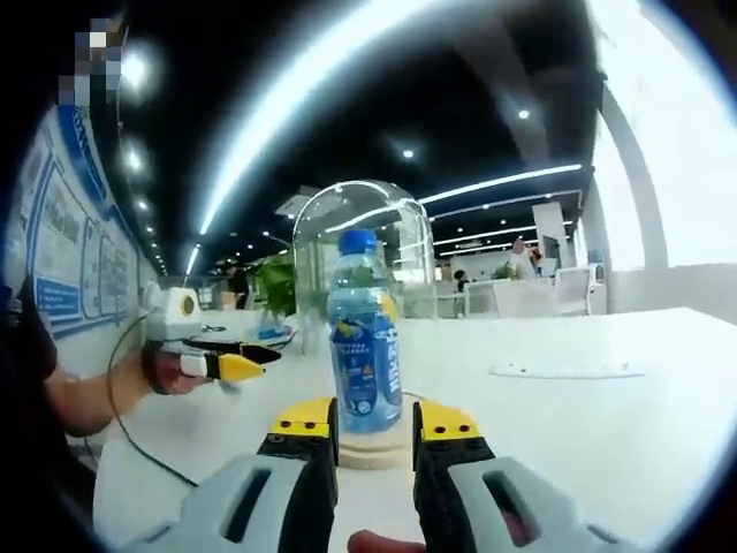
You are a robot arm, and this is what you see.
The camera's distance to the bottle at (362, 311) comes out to 21.8 centimetres.
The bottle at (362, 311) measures 6.1 centimetres across.
